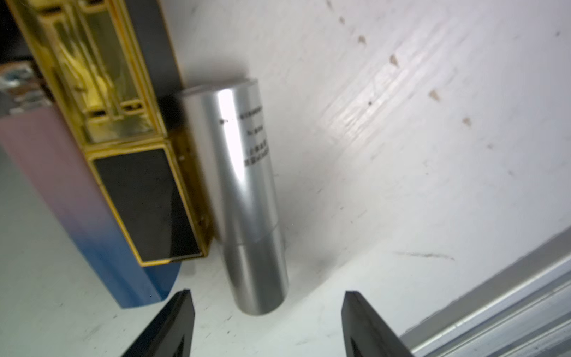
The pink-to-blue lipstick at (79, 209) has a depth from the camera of 6.7 cm.
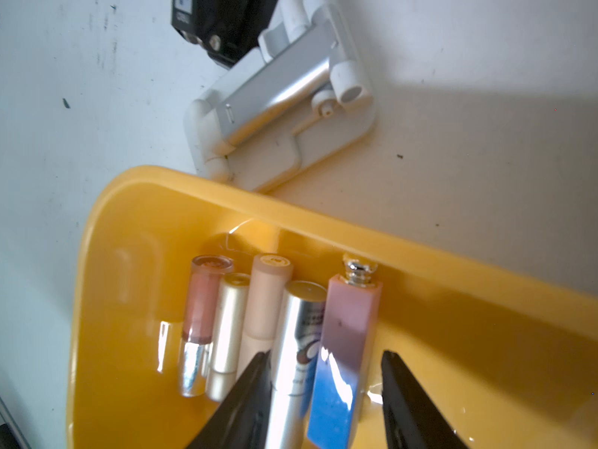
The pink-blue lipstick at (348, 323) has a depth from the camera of 10.0 cm.
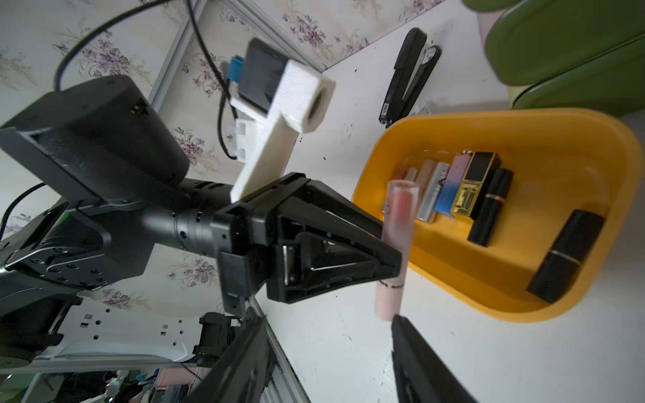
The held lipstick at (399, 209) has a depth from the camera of 13.8 cm.
